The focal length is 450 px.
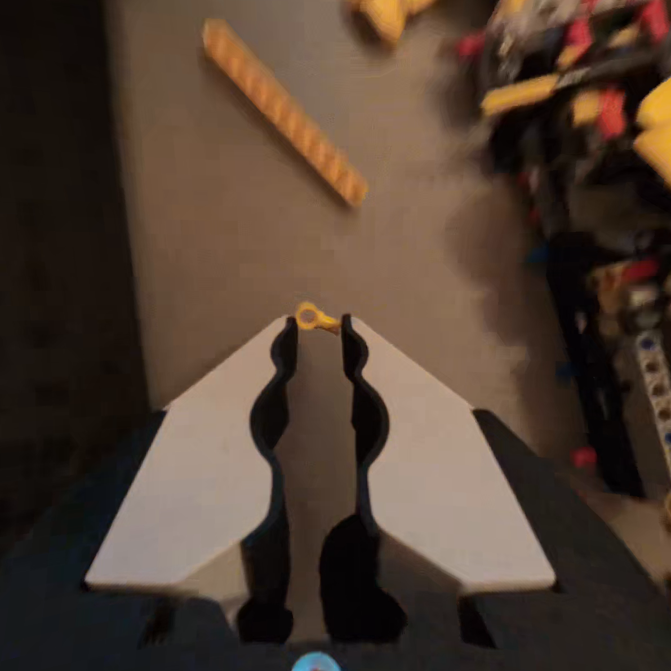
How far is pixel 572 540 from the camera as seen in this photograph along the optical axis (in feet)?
0.221

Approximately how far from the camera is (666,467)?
5.88 inches

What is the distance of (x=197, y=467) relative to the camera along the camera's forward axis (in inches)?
3.11

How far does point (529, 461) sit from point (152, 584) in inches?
2.59

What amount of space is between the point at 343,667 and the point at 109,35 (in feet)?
0.742

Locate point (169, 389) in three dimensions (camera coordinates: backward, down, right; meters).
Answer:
(-0.177, 0.023, -0.066)

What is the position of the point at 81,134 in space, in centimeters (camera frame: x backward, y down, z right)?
(-16.7, -7.0, -9.2)

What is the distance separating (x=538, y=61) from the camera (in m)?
0.173

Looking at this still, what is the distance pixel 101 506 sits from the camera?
7.1 centimetres

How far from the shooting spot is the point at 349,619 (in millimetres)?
175

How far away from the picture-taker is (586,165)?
0.551 feet

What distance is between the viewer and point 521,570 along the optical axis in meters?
0.063

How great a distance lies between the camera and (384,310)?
0.609ft

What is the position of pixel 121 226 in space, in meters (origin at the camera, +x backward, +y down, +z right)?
(-0.173, -0.039, -0.081)
